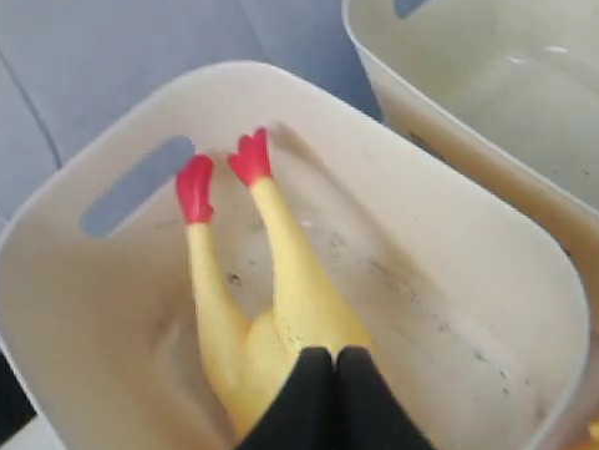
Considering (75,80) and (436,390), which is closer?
(436,390)

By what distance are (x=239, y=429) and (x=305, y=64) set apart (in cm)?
34.2

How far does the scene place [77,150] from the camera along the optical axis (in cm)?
46.6

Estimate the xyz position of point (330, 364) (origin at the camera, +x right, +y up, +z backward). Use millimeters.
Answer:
(5, -24, -106)

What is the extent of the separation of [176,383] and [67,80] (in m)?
0.216

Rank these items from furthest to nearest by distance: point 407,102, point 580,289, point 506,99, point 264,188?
point 506,99 → point 264,188 → point 407,102 → point 580,289

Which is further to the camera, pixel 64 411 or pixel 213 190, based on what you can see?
pixel 213 190

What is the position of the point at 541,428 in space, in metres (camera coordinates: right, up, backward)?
(0.074, -0.062, -0.186)

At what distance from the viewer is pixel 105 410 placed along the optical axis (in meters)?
0.277

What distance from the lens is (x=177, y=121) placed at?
12.92 inches

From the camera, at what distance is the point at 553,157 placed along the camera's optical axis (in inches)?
15.12

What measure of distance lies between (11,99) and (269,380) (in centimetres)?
26.6

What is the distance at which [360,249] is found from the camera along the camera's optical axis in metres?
0.389

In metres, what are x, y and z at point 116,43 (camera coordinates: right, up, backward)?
(-0.125, 0.124, -0.429)

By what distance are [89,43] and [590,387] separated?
37.2 cm

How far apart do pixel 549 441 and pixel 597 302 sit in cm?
11.2

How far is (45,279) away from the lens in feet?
0.995

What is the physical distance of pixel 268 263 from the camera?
40.9 cm

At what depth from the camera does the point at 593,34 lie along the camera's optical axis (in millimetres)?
394

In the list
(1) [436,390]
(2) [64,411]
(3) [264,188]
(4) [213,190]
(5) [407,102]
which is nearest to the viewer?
(2) [64,411]

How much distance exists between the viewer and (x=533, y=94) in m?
0.412

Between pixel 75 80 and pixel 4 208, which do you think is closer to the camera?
pixel 75 80

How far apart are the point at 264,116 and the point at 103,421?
16.5 centimetres
